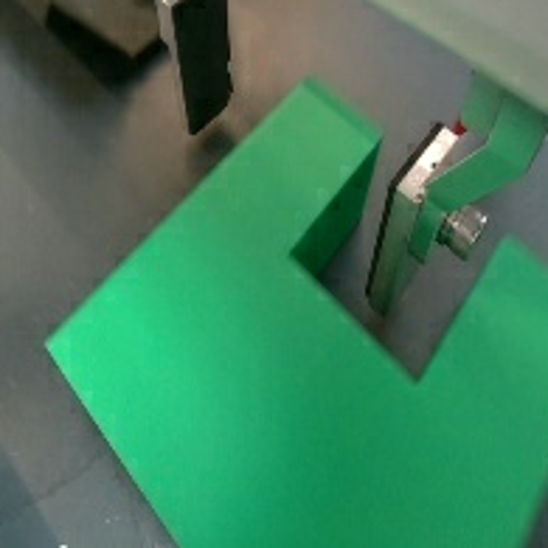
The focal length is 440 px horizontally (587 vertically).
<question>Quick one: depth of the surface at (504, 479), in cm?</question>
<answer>9.5 cm</answer>
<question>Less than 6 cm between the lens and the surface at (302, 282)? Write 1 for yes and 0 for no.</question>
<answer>0</answer>
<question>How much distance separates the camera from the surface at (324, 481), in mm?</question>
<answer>93 mm</answer>
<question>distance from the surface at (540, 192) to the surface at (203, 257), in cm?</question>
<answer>13.2 cm</answer>
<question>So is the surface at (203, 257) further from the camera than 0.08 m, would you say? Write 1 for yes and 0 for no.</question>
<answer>1</answer>
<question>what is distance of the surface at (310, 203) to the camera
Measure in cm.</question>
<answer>12.3 cm</answer>
